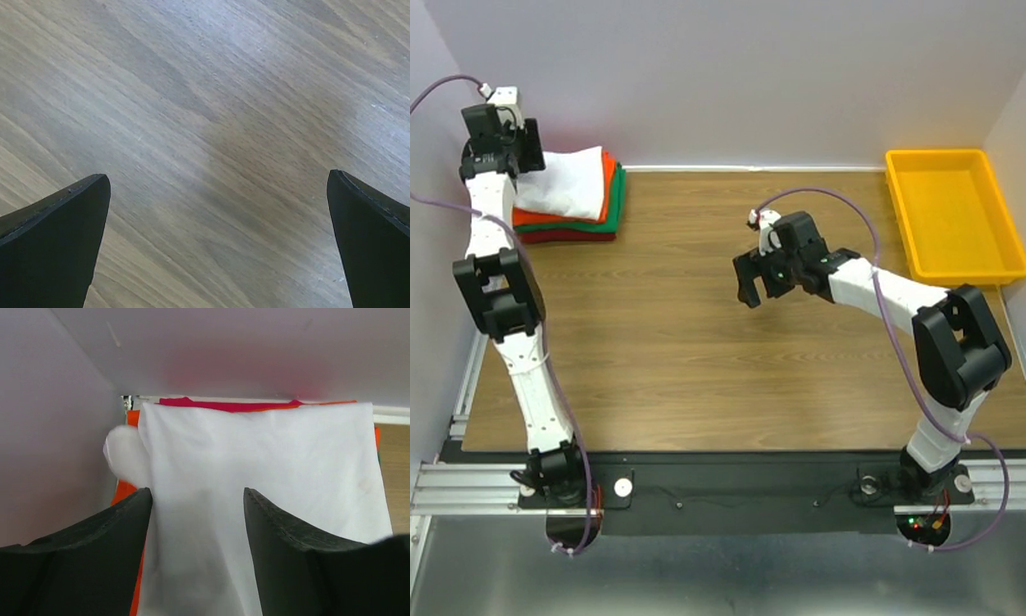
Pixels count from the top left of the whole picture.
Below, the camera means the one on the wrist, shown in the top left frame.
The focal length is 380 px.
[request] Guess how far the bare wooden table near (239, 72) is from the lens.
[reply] About 20.7 centimetres
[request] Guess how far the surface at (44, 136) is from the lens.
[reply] About 24.2 centimetres
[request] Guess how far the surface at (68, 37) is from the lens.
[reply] About 22.6 centimetres
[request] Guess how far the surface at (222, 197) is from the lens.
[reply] About 22.1 centimetres
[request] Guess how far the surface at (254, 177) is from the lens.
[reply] About 21.5 centimetres
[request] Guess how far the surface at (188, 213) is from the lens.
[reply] About 22.8 centimetres
